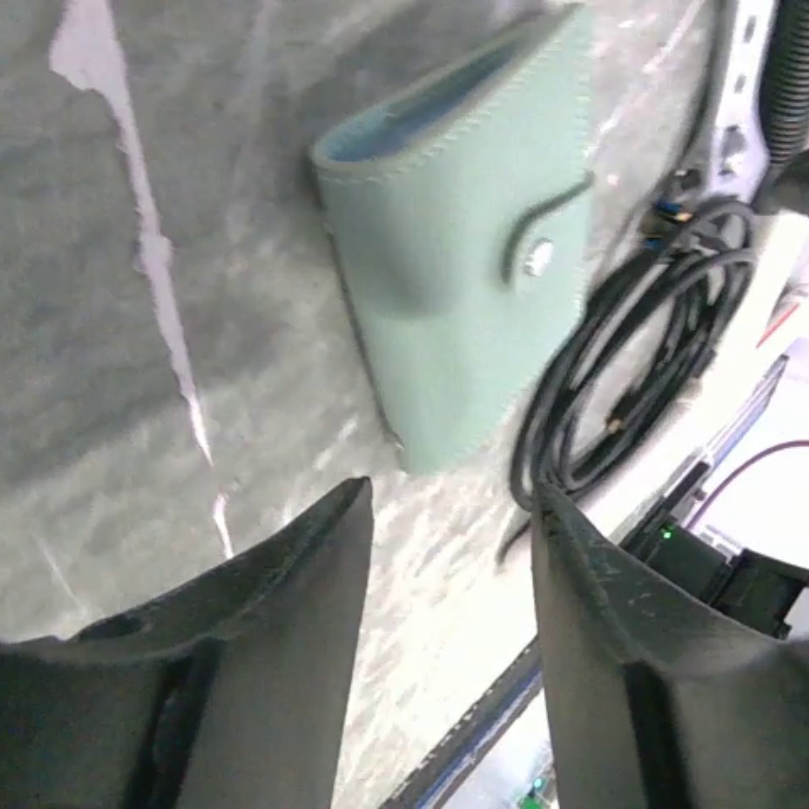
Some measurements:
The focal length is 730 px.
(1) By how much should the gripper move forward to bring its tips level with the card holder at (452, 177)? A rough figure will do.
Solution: 4cm.
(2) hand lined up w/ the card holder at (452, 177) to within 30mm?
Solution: No.
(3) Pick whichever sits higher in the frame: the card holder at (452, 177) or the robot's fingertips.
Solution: The card holder at (452, 177).
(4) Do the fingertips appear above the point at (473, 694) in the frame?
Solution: Yes.
